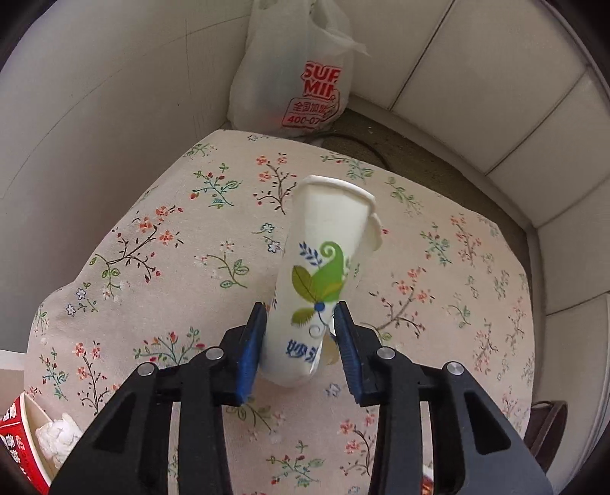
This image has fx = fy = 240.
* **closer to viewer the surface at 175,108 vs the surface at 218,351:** The surface at 218,351.
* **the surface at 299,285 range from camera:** 88 millimeters.
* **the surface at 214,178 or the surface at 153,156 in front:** The surface at 214,178.
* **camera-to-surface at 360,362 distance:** 72 millimeters.
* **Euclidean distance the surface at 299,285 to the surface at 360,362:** 37 millimeters.
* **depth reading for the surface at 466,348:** 165 millimeters.
